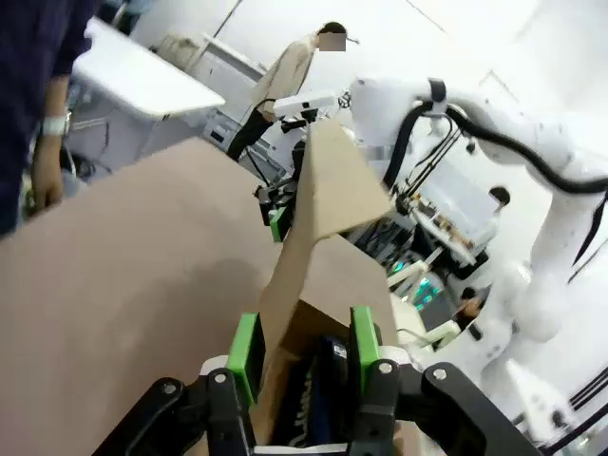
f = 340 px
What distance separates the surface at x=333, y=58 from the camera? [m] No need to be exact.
around 3.4 m
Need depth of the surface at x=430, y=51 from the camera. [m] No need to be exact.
around 3.3 m
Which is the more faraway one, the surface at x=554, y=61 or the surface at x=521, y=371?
the surface at x=554, y=61
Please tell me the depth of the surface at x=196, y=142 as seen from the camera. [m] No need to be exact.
around 0.8 m
